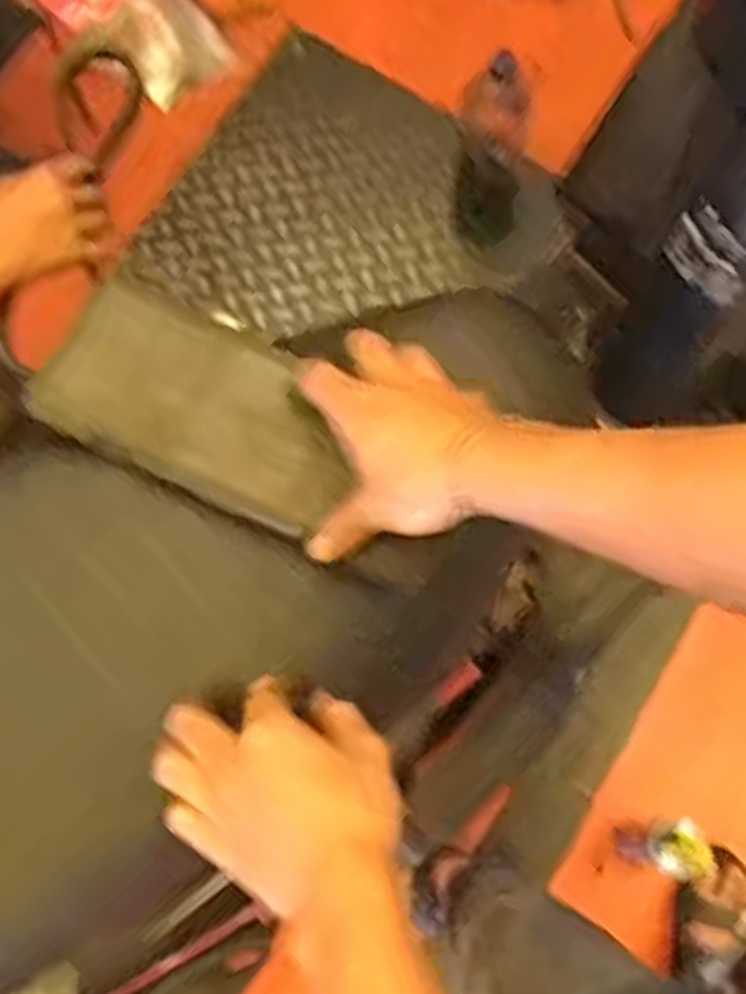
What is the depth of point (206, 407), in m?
0.610
